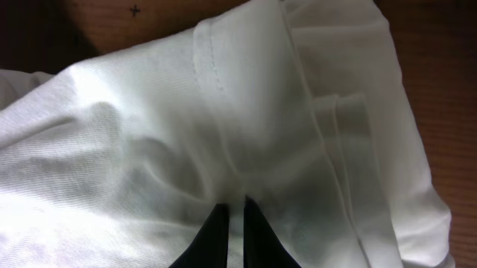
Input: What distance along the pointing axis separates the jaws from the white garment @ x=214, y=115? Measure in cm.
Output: approximately 1.6 cm
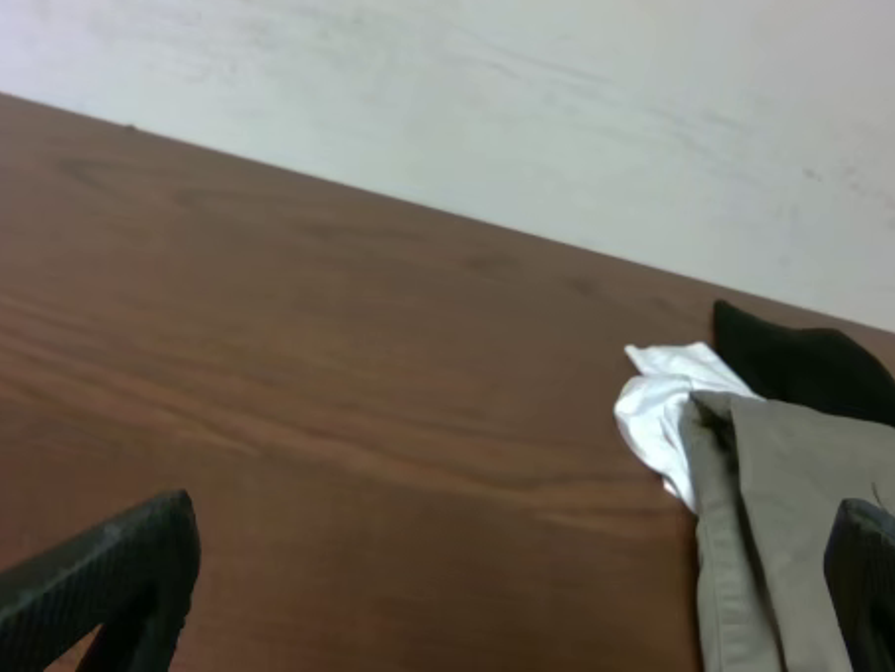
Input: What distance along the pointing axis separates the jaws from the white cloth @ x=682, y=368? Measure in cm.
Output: approximately 33.7 cm
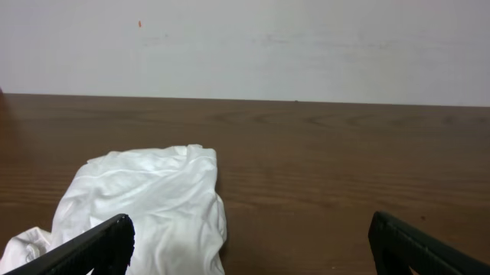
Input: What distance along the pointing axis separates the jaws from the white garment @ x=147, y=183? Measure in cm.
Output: approximately 15.8 cm
